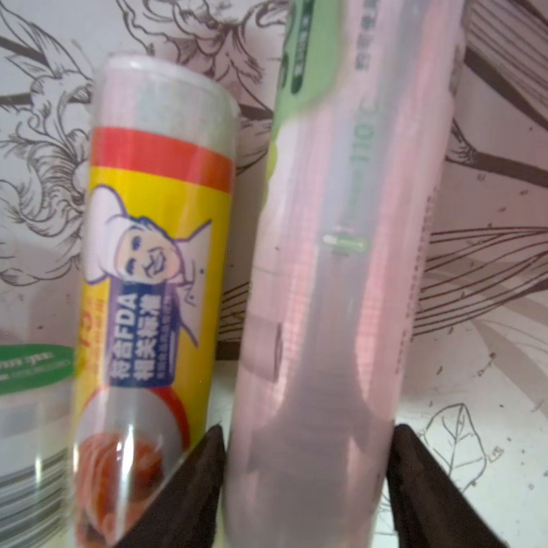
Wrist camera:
Operator: What's the approach distance from the fingertips to the outermost silvery roll at (372, 58) (millimeters)? Answer in JSON.
Robot: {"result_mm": 15}
Operator: From the jaws, how far left or right is the outermost silvery roll at (372, 58) (millimeters)? Answer in JSON. Count right as positive.
Robot: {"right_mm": 13}
Operator: Is it an upward or downward move in the gripper's image to point at the outermost silvery roll at (372, 58)? Answer in JSON.
Robot: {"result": "up"}
